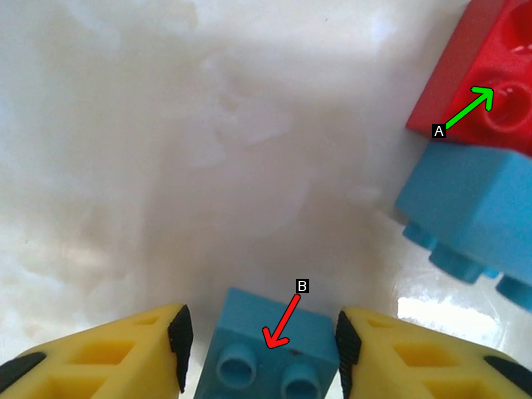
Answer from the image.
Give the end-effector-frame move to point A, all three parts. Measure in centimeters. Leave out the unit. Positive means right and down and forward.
[4.2, -6.4, -0.6]

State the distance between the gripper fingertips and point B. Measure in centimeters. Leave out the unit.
1.5

